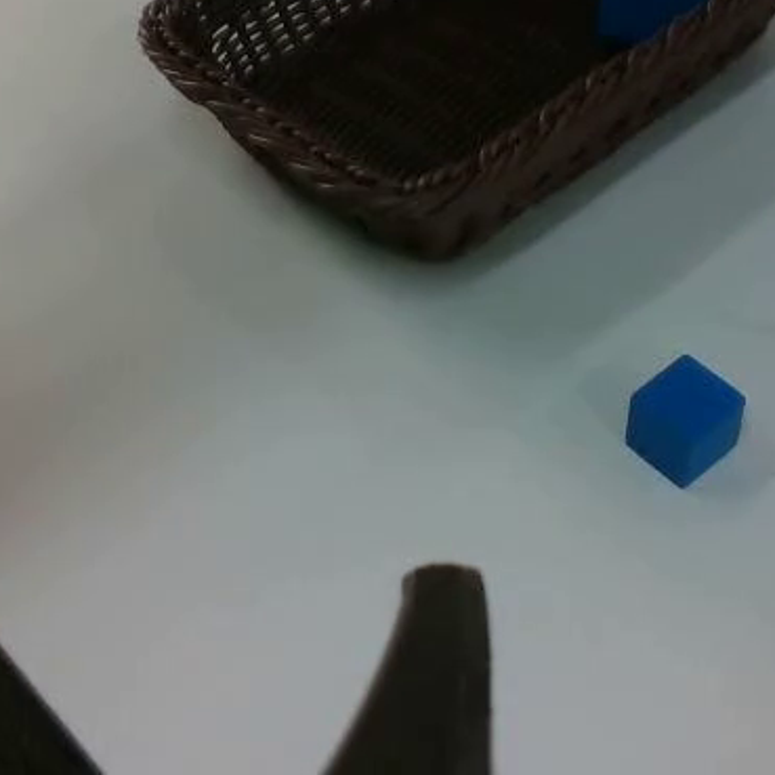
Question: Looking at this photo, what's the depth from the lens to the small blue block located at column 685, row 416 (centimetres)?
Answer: Approximately 45.9 centimetres.

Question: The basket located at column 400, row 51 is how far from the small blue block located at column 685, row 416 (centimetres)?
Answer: Roughly 26.3 centimetres.

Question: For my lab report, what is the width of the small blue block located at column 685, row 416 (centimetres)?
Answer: The small blue block located at column 685, row 416: about 4.1 centimetres.

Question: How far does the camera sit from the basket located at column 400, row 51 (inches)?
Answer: 25.1 inches.

